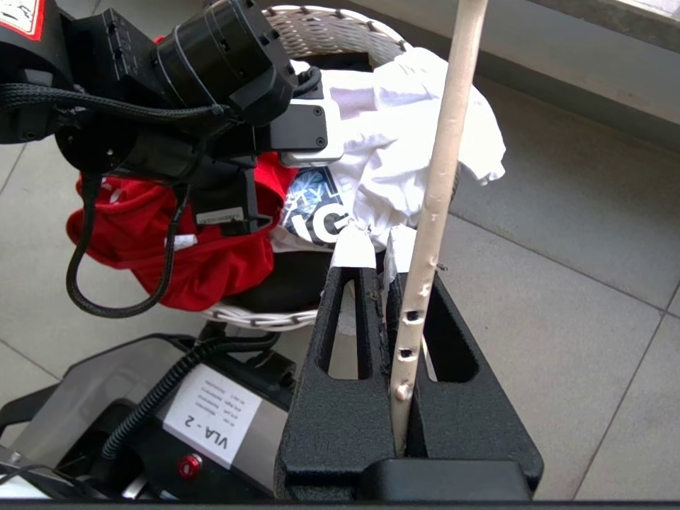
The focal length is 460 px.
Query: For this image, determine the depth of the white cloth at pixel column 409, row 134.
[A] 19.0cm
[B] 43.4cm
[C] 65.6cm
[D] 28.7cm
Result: [B]
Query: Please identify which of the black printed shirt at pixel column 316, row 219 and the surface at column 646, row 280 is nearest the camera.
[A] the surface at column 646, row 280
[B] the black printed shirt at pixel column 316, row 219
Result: [B]
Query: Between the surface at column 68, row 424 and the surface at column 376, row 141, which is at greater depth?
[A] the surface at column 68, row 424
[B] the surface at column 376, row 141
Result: [A]
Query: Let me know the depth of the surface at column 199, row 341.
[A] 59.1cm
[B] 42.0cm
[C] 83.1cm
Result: [A]
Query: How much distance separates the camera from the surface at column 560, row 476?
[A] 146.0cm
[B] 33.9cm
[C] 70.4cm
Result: [C]
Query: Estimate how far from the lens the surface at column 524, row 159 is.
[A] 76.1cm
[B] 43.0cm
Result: [A]
